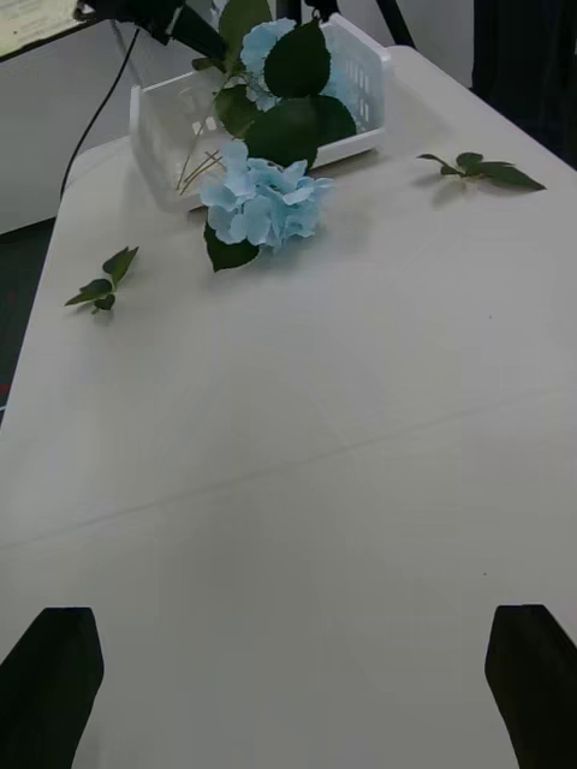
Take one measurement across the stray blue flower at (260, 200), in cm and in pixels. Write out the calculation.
Actual size ≈ 14.1 cm
Opposite edges: (209, 186), (319, 218)
Size in the image = √((319 - 209)² + (218 - 186)²) = 115 px
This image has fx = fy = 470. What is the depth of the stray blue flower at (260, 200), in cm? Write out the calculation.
Distance from the camera = focal length × actual size / size in the image = 470 × 14.1 / 115 = 57.6 cm
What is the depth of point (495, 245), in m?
0.512
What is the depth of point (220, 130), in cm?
84.3
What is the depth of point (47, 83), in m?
1.954
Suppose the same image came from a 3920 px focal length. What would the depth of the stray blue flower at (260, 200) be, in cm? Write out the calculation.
Distance from the camera = focal length × actual size / size in the image = 3920 × 14.1 / 115 = 480.6 cm
